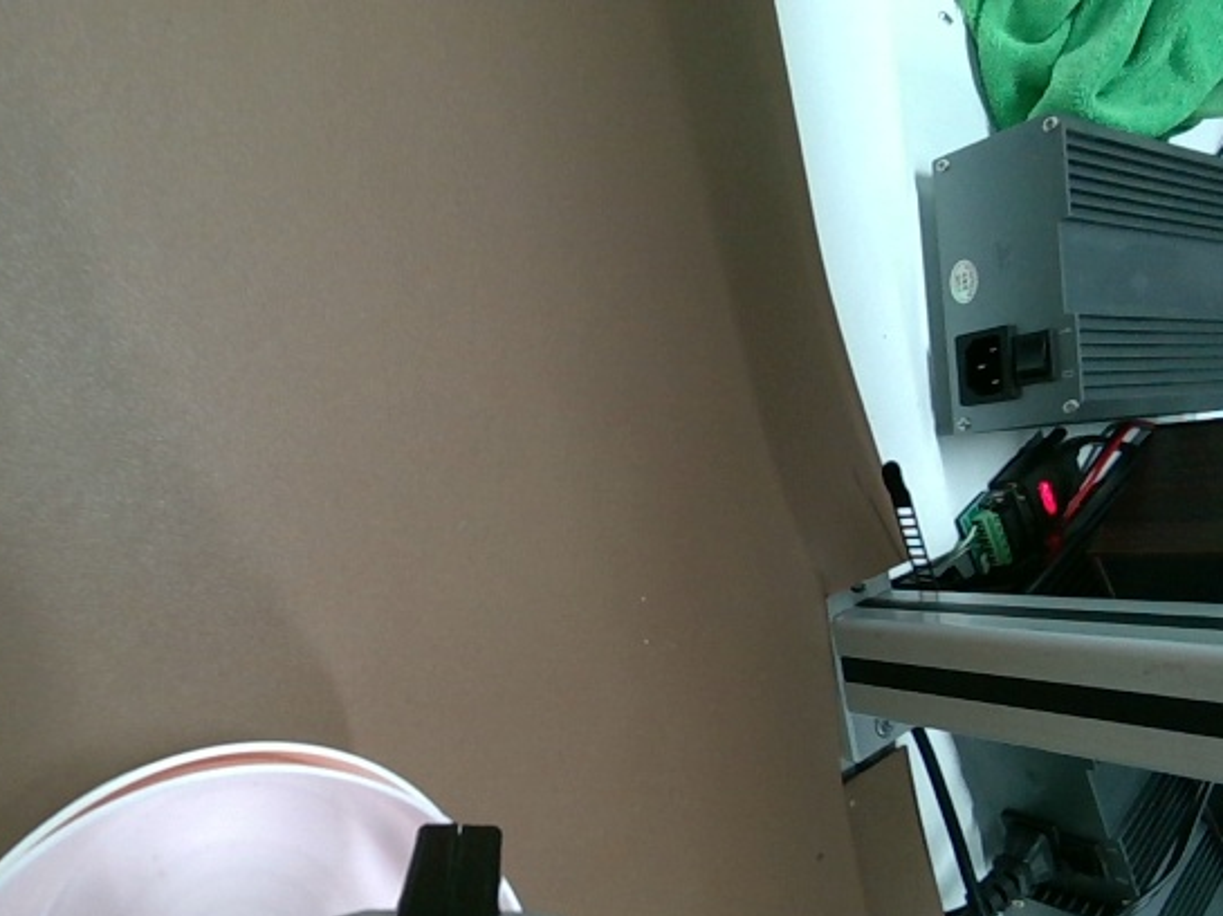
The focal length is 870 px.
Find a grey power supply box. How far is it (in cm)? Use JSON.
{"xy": [1089, 270], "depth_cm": 34.4}
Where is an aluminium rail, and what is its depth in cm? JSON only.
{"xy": [1033, 661], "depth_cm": 26.3}
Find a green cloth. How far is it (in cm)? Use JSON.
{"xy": [1111, 55], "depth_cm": 37.3}
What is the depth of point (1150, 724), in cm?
23.9
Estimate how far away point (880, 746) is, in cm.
34.2
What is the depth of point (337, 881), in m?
0.210
